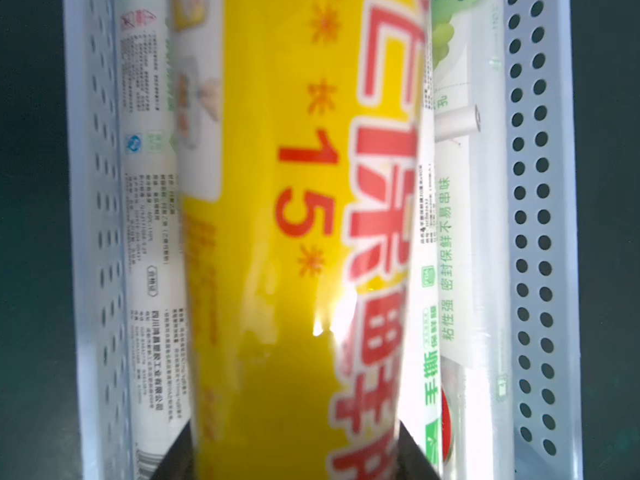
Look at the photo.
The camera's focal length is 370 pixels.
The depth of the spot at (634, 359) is 383 mm.
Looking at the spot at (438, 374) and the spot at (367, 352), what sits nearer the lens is the spot at (367, 352).
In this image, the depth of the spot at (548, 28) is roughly 226 mm.
